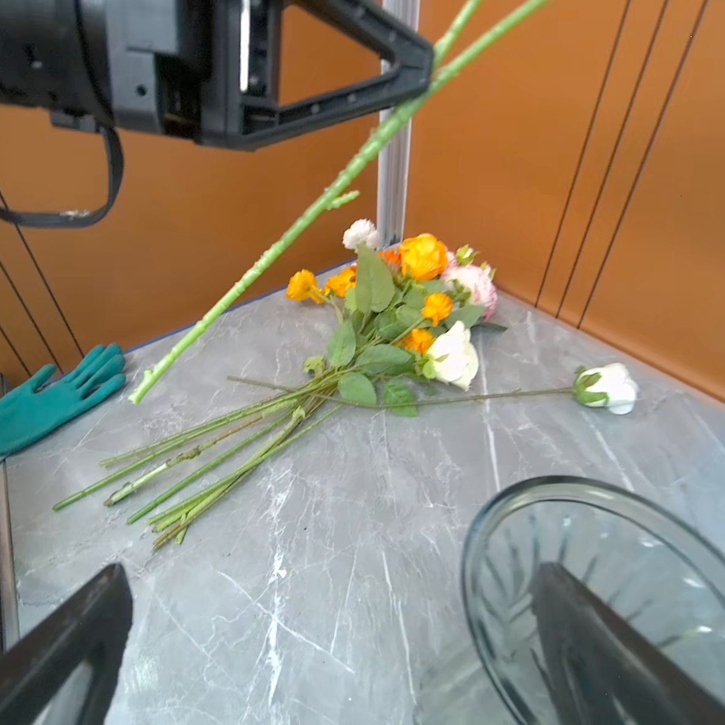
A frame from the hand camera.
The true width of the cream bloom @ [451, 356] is 63 millimetres.
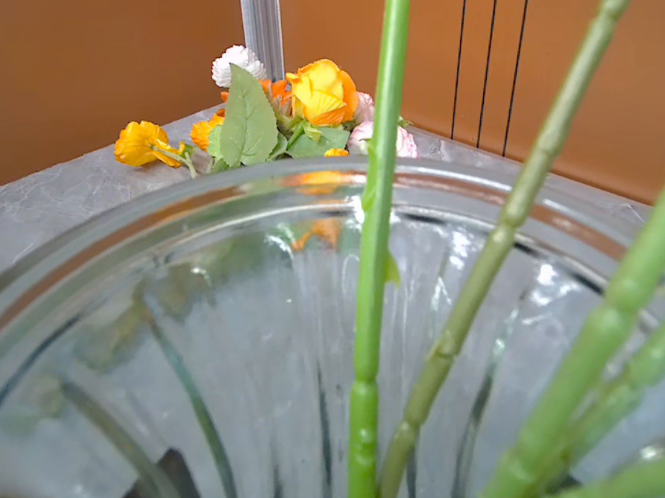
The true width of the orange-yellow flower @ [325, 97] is 59 millimetres.
